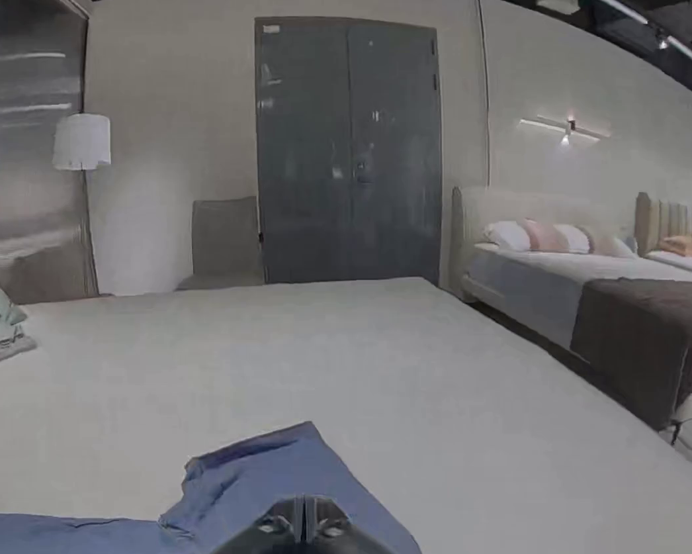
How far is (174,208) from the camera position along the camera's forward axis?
2616mm

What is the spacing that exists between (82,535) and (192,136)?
2806 millimetres

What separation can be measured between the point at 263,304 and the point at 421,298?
474 mm

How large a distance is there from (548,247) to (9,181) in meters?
3.494

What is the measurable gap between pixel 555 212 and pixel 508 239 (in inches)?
32.13

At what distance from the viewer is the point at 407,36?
2.706 meters

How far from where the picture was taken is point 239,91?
256.7cm

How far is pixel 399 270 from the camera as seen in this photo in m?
3.066

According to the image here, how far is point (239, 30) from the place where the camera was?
2473 mm

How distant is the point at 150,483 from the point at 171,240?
102.74 inches

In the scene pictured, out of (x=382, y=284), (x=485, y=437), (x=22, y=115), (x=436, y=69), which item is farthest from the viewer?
(x=436, y=69)

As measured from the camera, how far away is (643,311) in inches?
47.78

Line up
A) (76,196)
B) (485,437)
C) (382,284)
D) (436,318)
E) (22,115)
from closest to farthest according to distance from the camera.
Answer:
1. (485,437)
2. (436,318)
3. (382,284)
4. (22,115)
5. (76,196)

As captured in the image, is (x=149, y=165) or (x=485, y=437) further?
(x=149, y=165)

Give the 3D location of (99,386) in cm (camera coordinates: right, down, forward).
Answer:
(-43.4, 18.0, 54.7)

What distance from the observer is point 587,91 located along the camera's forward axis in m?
3.022

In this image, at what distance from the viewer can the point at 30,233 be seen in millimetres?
1714

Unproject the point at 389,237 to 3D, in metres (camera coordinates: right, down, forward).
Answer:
(0.351, -0.320, 2.996)

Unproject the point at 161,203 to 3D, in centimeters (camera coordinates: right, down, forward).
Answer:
(-136.2, -59.0, 258.7)

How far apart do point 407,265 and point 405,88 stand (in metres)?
1.443

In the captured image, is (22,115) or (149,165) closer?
(22,115)

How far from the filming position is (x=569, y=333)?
1672mm

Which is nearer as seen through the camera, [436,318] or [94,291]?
[436,318]
